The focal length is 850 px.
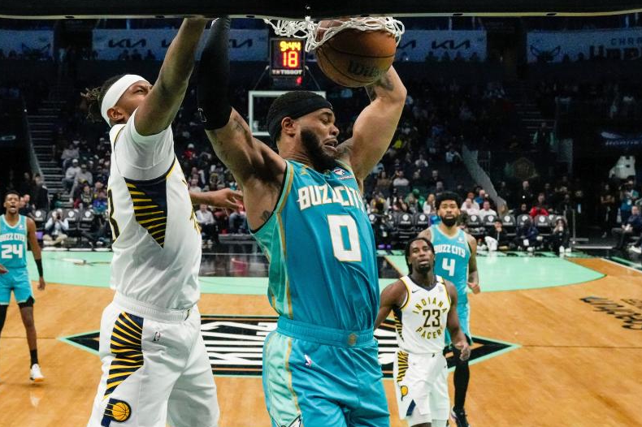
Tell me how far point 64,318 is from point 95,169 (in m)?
14.6

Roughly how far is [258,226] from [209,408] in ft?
3.31

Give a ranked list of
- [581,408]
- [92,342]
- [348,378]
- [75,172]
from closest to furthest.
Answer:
1. [348,378]
2. [581,408]
3. [92,342]
4. [75,172]

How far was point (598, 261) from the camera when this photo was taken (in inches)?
736

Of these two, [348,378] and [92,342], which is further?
[92,342]

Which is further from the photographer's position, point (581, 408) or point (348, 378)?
point (581, 408)

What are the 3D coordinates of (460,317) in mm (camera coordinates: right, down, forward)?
(1170, 877, 7169)

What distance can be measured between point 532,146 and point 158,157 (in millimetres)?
26272

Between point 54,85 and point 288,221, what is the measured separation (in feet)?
97.8

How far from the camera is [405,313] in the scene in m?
5.64

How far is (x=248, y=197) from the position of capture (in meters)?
3.33

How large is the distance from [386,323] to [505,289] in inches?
157

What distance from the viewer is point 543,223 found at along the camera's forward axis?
68.8ft

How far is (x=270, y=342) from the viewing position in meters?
3.34

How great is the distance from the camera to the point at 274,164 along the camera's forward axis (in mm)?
3329

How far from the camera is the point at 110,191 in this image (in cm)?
385

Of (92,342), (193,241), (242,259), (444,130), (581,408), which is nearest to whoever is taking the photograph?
(193,241)

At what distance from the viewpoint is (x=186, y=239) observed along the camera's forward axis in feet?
12.7

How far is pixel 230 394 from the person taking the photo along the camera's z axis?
748cm

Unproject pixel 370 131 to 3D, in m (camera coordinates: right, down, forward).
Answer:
(0.22, -0.37, 3.87)

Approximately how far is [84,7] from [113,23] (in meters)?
31.9

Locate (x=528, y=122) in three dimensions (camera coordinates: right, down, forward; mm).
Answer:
(7390, -3225, 30416)

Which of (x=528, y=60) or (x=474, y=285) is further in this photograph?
(x=528, y=60)
